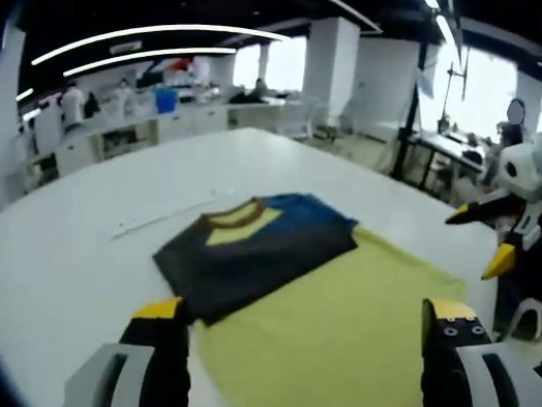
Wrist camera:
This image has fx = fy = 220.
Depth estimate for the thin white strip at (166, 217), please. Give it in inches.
About 16.1 inches from the camera.

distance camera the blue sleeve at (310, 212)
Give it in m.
Maybe 0.427 meters.

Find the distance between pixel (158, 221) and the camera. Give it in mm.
Around 400 millimeters.

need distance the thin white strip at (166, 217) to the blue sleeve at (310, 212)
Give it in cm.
roughly 29.2 centimeters

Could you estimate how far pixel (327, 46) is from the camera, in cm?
I'd estimate 344.4 centimeters.

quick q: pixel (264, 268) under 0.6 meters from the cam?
Yes.

